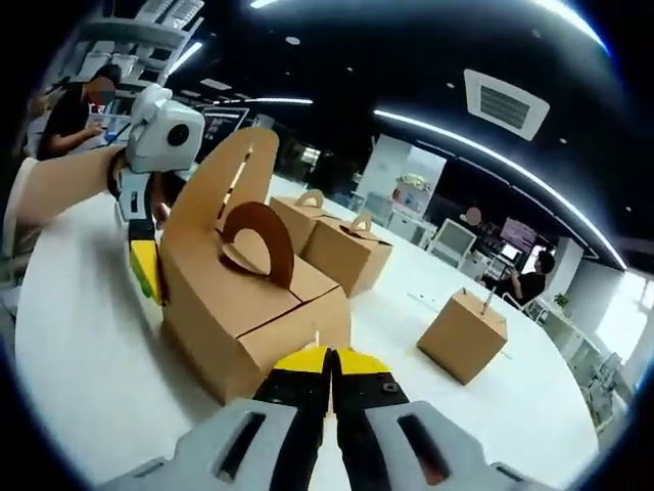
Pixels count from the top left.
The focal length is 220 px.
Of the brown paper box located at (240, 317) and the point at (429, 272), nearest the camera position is the brown paper box located at (240, 317).
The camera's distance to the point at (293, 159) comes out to 464.3 cm.
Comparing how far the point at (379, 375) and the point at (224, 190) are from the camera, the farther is the point at (224, 190).
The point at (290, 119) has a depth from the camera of 447.0 cm.
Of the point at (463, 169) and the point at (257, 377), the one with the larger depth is the point at (463, 169).
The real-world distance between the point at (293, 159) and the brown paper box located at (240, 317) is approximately 506.0 cm.
